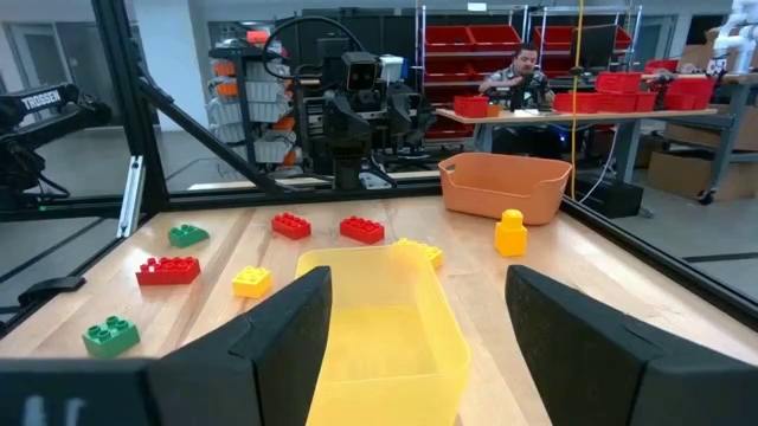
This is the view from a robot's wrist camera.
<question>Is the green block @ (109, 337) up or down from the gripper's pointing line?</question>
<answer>down</answer>
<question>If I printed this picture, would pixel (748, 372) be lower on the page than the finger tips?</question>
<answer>yes</answer>
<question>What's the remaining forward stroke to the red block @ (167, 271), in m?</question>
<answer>0.302</answer>
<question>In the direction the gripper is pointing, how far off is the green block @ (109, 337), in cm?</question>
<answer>18.0</answer>
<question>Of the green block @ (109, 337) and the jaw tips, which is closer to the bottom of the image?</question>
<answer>the green block @ (109, 337)</answer>
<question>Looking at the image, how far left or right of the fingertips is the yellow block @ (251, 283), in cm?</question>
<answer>left by 15.3</answer>
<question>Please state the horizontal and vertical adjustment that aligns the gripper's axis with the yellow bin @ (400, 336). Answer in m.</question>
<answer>right by 0.008, down by 0.176</answer>
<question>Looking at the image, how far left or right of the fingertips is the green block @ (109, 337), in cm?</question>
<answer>left by 25.2</answer>
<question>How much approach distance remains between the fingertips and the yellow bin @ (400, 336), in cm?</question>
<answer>19.8</answer>
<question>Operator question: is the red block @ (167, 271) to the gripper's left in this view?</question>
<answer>yes</answer>
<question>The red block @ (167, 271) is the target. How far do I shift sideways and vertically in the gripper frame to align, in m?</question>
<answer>left by 0.264, down by 0.165</answer>
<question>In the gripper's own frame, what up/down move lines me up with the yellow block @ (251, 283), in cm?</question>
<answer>down by 16.2</answer>
